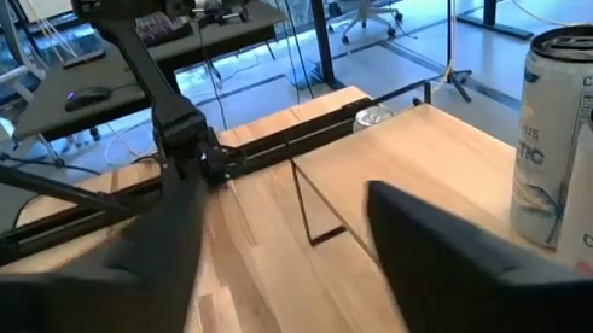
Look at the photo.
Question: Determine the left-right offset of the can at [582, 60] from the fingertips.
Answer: 0.175 metres right

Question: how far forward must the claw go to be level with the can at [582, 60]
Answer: 0.127 metres

